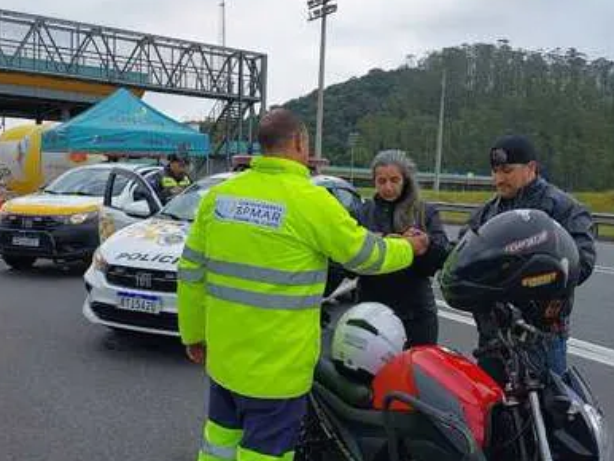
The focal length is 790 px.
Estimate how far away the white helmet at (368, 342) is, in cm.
305.5
